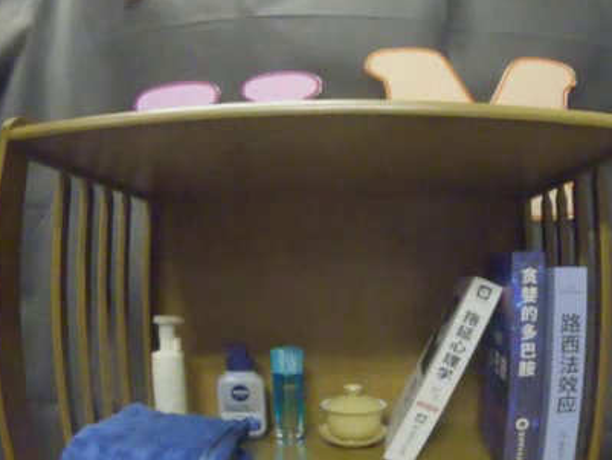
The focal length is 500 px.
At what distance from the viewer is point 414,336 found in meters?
0.661

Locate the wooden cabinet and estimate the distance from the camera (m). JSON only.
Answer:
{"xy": [322, 326], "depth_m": 0.676}

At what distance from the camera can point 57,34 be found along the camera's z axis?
0.802 m

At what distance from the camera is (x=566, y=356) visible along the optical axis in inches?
15.89

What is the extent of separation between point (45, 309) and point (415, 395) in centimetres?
59.8

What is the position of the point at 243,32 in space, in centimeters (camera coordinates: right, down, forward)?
(-11.5, -38.3, 78.5)

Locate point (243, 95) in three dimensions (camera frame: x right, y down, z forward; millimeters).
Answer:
(-103, -245, 766)

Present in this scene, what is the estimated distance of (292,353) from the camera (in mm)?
587

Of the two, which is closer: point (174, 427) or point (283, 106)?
point (283, 106)

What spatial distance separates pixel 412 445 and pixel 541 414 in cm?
14.5

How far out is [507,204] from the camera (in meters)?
0.678

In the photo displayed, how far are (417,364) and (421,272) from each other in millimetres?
146

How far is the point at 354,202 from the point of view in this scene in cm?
70.0

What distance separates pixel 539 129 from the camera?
0.363 meters

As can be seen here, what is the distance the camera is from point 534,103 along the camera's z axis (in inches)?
29.02

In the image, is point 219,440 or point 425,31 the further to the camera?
point 425,31

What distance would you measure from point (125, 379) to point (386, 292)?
0.375 meters

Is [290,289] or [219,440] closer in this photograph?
[219,440]
